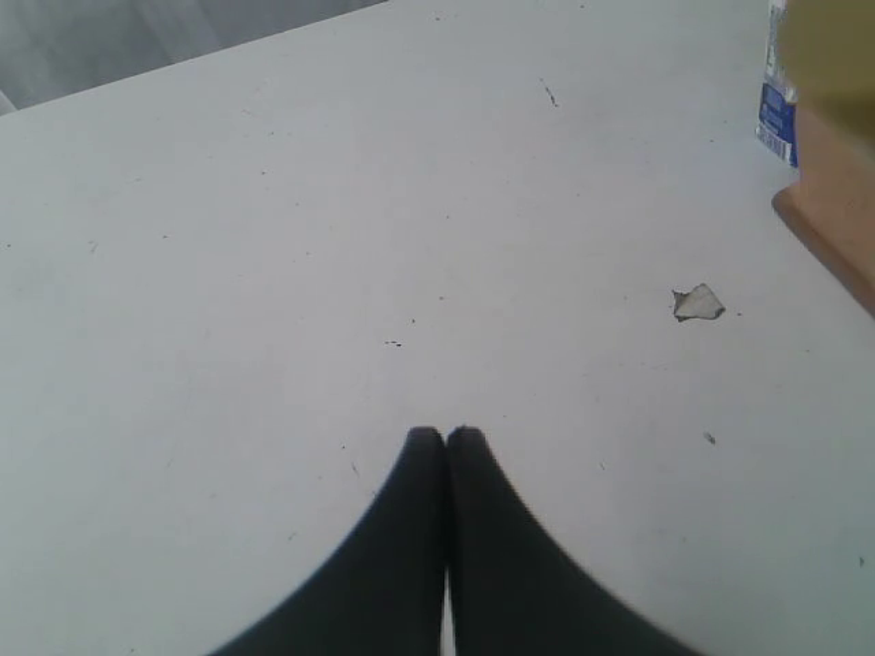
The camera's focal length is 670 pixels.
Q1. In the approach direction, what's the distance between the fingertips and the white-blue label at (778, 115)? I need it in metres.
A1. It's 0.25 metres.

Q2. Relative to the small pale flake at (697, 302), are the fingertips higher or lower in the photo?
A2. The fingertips are lower in the photo.

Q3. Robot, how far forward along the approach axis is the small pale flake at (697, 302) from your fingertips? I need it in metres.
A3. Around 0.17 metres forward.

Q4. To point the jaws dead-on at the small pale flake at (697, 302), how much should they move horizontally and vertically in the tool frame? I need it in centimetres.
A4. The in-plane displacement from the gripper axis to the small pale flake at (697, 302) amounts to 11 centimetres right and 3 centimetres down.

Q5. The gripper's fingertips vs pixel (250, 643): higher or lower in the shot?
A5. In the shot, the gripper's fingertips appear higher than pixel (250, 643).

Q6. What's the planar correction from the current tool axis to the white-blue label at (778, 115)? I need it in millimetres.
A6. It's 168 millimetres right and 39 millimetres up in the gripper's frame.

